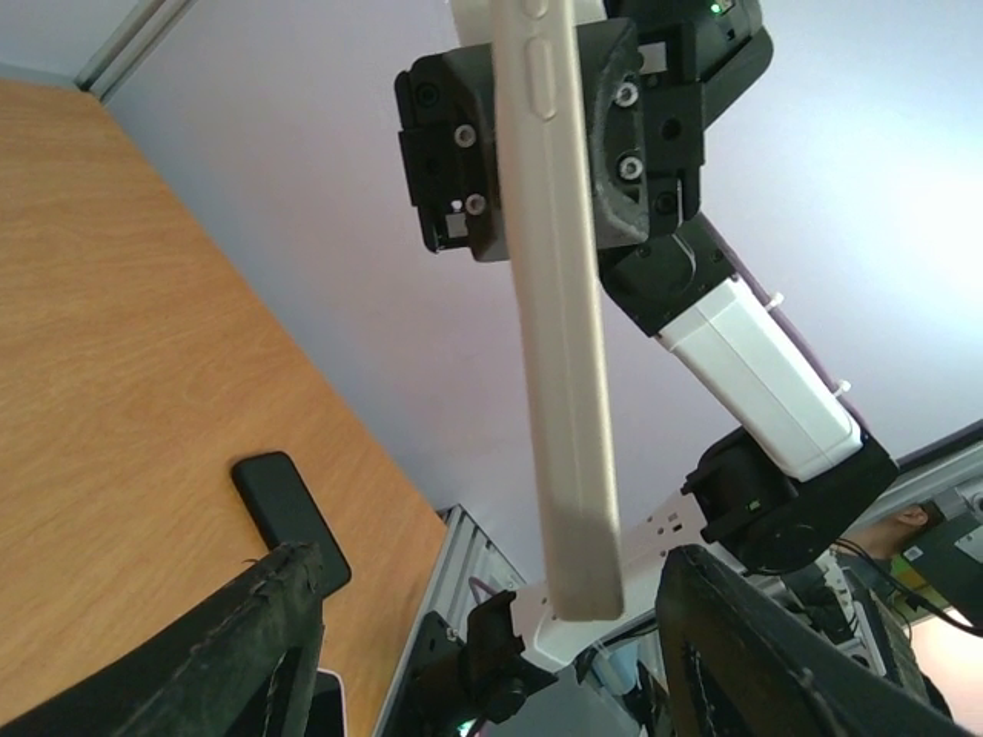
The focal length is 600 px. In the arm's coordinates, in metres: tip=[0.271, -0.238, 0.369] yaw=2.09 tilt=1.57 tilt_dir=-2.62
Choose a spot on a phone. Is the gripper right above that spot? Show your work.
Phone: at (561, 307)
Going straight down, the gripper lands at: (490, 576)
Error right in the image: about -0.024 m, ignoring height (the point only appears right of the landing spot because of the viewpoint)
Error up in the image: about 0.014 m
Image right, in the arm's axes = (cos(yaw), sin(yaw)) = (cos(2.09), sin(2.09)) = (-0.496, 0.868)
Image up, in the arm's axes = (-sin(yaw), cos(yaw)) = (-0.868, -0.496)
Move = error right * image right + error up * image up = -0.024 * (-0.496, 0.868) + 0.014 * (-0.868, -0.496) = (0.000, -0.028) m
Target = tip + move = (0.271, -0.238) + (0.000, -0.028) = (0.271, -0.266) m
Distance to move = sqrt(0.000^2 + (-0.028)^2) = 0.028 m
Lined up (within 0.02 m)? 0.028 >= 0.02, so no
